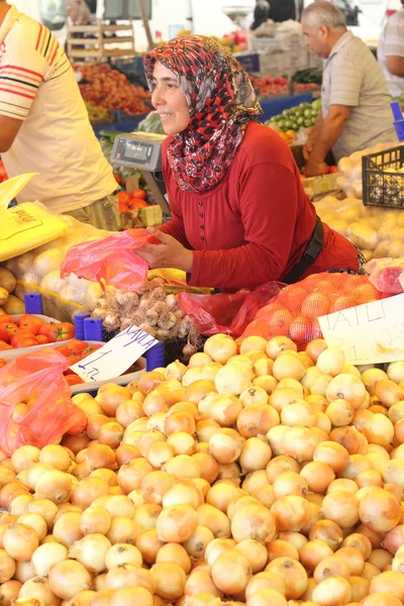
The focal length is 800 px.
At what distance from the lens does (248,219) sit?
2.48m

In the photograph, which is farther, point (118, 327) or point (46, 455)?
point (118, 327)

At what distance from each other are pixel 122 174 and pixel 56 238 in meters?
2.46

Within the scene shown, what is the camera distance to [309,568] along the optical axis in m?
1.28

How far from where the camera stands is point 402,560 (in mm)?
1204

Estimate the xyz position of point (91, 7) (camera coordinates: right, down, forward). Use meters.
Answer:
(-1.18, -3.15, 8.57)

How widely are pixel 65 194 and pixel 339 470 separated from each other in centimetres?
248

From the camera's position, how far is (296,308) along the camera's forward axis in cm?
221

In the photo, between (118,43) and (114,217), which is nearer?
(114,217)

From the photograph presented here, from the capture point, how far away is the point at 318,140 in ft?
17.0

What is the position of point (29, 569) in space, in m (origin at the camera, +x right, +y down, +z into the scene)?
(-0.29, 0.44, 1.33)

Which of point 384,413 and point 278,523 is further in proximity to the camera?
point 384,413

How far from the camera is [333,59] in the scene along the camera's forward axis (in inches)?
197

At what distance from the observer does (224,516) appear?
52.8 inches

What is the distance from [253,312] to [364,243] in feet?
5.03

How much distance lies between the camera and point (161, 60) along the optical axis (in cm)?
244

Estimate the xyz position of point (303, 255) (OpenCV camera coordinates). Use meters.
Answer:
(0.34, -0.16, 2.72)

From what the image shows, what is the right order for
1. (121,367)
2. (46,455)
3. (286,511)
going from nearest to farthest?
(286,511) → (46,455) → (121,367)

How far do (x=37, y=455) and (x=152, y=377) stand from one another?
1.17 ft

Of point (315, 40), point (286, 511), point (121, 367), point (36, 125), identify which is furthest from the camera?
point (315, 40)

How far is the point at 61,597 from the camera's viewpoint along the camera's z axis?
125 cm

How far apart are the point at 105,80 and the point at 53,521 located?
664cm

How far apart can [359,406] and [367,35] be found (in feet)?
34.2
